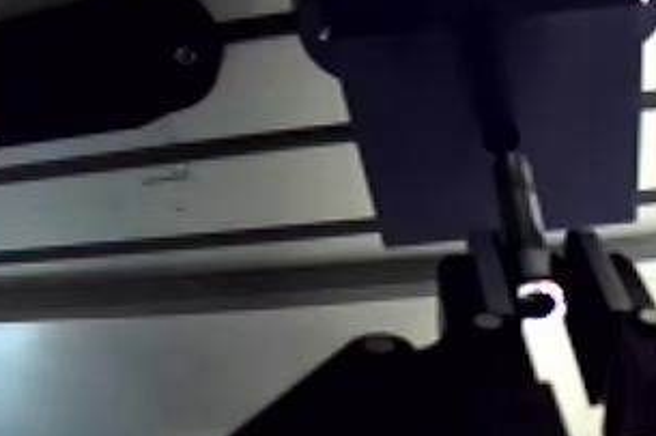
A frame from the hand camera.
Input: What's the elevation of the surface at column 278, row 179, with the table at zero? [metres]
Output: Measured up from the table, the surface at column 278, row 179 is at 0.00 m.
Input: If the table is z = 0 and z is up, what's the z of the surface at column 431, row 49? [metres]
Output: The surface at column 431, row 49 is 0.07 m above the table.
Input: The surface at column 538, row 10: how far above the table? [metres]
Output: Relative to the table, the height of the surface at column 538, row 10 is 0.07 m.
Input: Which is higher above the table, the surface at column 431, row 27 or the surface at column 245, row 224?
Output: The one that's higher is the surface at column 431, row 27.
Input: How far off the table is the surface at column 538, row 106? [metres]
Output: The surface at column 538, row 106 is 0.07 m above the table.
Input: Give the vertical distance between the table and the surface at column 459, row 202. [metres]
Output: Measured up from the table, the surface at column 459, row 202 is at 0.07 m.
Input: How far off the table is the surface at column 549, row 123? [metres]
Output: Measured up from the table, the surface at column 549, row 123 is at 0.07 m.
